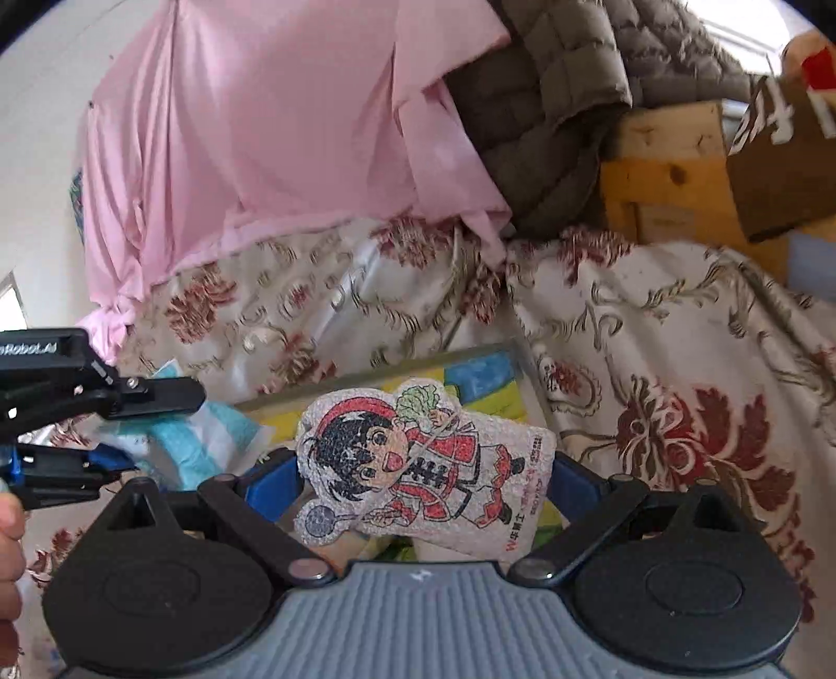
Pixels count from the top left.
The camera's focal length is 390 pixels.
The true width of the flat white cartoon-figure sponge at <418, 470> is fifty-three millimetres.
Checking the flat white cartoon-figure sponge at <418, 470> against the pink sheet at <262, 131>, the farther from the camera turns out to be the pink sheet.
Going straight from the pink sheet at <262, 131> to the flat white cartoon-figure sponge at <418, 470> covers nine hundred sixty millimetres.
